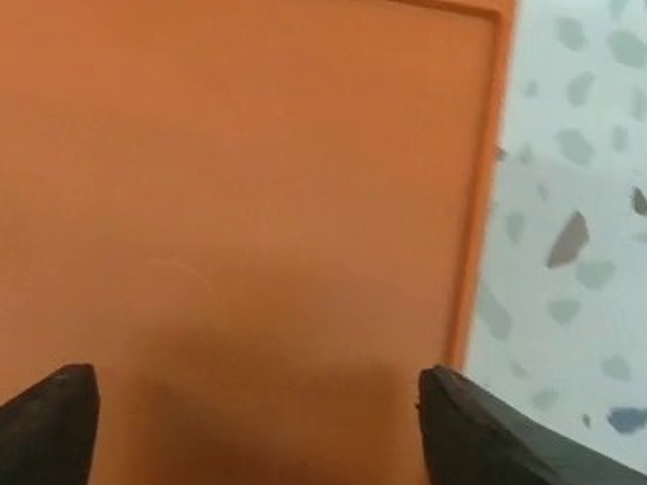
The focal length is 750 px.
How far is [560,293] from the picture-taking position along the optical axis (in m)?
0.328

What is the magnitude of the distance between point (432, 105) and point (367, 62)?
1.8cm

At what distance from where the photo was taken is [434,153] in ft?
0.576

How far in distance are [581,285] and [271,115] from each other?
20.4cm

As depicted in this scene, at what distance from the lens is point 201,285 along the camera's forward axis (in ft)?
0.545

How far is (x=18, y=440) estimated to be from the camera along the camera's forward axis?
0.318ft

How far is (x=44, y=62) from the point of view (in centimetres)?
16.8

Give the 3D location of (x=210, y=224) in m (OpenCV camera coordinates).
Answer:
(-0.025, -0.004, 0.168)

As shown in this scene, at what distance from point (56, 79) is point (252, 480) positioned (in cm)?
10.0

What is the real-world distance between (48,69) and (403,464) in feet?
0.391

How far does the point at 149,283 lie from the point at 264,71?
55 mm

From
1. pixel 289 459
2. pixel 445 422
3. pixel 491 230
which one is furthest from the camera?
pixel 491 230

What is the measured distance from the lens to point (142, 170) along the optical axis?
16.8 centimetres

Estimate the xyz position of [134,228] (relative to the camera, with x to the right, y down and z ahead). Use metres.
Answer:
(-0.042, -0.003, 0.166)

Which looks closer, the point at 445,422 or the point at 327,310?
the point at 445,422

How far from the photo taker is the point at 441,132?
0.176 metres

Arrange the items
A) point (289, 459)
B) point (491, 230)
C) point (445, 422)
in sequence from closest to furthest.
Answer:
point (445, 422) → point (289, 459) → point (491, 230)

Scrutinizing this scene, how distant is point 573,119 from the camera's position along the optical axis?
33.8 cm

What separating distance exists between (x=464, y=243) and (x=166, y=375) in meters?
0.073

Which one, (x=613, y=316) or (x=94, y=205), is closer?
(x=94, y=205)

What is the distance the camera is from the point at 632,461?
1.060 ft

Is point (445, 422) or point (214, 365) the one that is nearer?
point (445, 422)

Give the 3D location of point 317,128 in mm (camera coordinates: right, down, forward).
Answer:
(-2, -26, 173)
